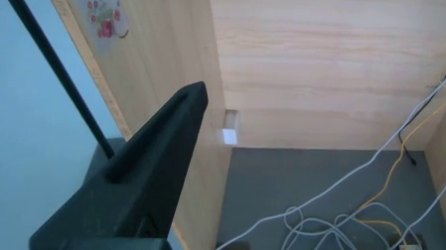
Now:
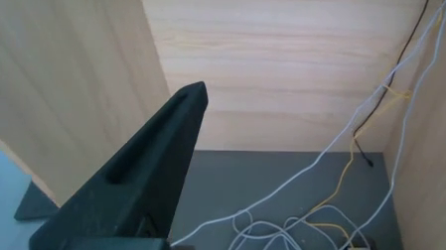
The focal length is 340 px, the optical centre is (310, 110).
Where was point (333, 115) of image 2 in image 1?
[381, 114]
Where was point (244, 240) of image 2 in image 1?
[297, 236]
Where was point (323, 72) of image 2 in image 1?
[378, 71]
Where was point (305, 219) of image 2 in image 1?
[354, 216]
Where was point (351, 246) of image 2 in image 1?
[403, 243]
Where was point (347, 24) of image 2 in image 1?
[408, 23]
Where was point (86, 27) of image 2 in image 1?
[183, 27]
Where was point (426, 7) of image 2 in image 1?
out of view
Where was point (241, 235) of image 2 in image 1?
[294, 232]
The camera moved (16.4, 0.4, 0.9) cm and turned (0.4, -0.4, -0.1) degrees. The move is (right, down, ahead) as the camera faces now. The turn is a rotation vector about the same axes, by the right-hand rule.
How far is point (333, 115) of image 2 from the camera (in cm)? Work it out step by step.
In image 1: (381, 114)
Lens distortion: small
Without the rotation = (381, 114) rotated by (-0.4, 0.4, 0.1) degrees = (383, 117)
Disparity in x = 383 − 333 = 50 px
Pixels from centre = 383 − 310 = 73 px
Depth = (focal length × move right − pixels from centre × move ahead) ÷ disparity = (340 × 16.4 − 73 × 0.9) ÷ 50 = (5576 − 65.7) ÷ 50 = 5510.3 ÷ 50 = 110.2 cm
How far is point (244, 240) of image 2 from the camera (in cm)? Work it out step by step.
In image 1: (297, 236)
Lens distortion: small
Without the rotation = (297, 236) rotated by (-0.4, 0.4, 0.1) degrees = (299, 239)
Disparity in x = 299 − 244 = 55 px
Pixels from centre = 299 − 310 = -11 px
Depth = (focal length × move right − pixels from centre × move ahead) ÷ disparity = (340 × 16.4 − (-11) × 0.9) ÷ 55 = (5576 − (-9.9)) ÷ 55 = 5585.9 ÷ 55 = 101.6 cm
